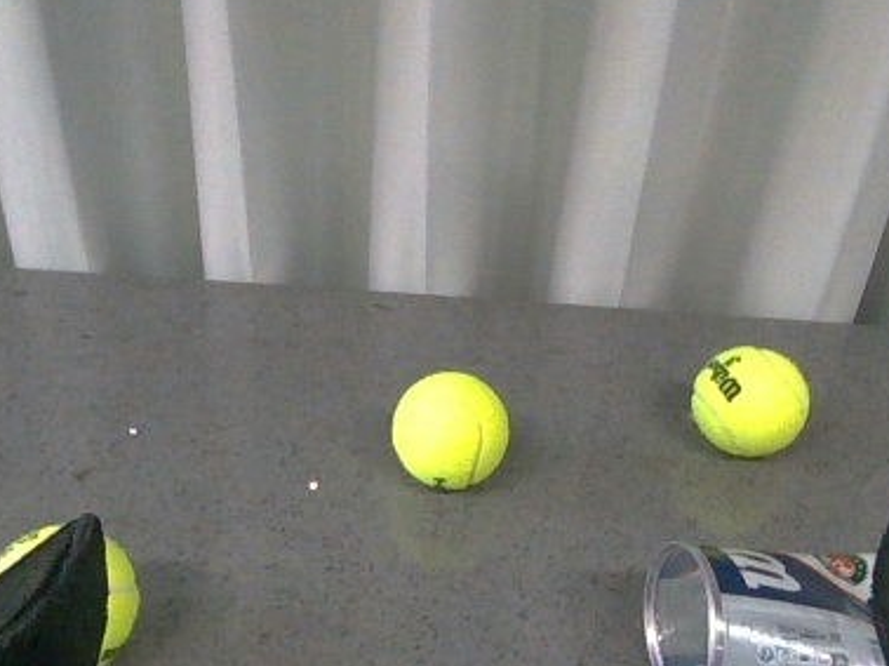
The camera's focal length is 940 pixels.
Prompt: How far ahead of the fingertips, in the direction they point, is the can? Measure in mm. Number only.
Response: 204

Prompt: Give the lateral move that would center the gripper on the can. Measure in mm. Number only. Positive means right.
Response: +140

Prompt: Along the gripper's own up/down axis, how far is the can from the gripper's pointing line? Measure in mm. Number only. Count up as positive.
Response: -223

